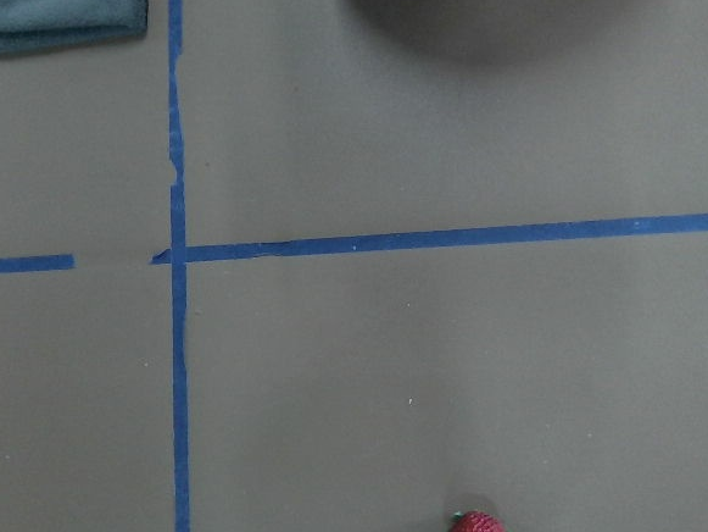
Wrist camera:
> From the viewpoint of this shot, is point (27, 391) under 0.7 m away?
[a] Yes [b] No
a
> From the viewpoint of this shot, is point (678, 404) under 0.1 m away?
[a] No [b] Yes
a
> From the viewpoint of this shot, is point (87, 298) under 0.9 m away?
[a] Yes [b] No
a
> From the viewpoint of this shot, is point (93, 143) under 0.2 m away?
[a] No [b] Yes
a
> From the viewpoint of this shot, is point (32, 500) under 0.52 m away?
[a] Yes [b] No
a
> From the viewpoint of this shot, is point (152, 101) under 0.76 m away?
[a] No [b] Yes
b
